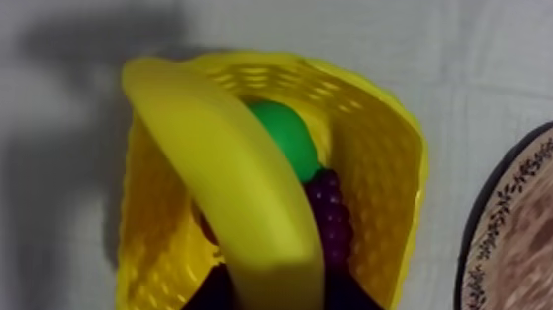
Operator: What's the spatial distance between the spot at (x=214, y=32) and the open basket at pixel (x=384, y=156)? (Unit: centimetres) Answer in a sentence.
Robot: As the crow flies, the spot at (x=214, y=32) to the open basket at pixel (x=384, y=156) is 18.5 centimetres.
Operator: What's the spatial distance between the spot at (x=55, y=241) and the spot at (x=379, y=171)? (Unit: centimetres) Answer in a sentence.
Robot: As the crow flies, the spot at (x=55, y=241) to the spot at (x=379, y=171) is 31.3 centimetres.
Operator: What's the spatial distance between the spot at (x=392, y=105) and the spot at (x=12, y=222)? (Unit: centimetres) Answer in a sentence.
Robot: As the crow flies, the spot at (x=392, y=105) to the spot at (x=12, y=222) is 37.6 centimetres.
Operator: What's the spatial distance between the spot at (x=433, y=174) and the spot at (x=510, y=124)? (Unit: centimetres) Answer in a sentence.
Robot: As the crow flies, the spot at (x=433, y=174) to the spot at (x=510, y=124) is 10.9 centimetres.
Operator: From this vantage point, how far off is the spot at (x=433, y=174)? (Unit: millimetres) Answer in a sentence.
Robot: The spot at (x=433, y=174) appears at a camera distance of 351 millimetres.
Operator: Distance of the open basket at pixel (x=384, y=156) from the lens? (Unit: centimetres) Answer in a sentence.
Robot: From the viewpoint of this photo, the open basket at pixel (x=384, y=156) is 28.3 centimetres away.
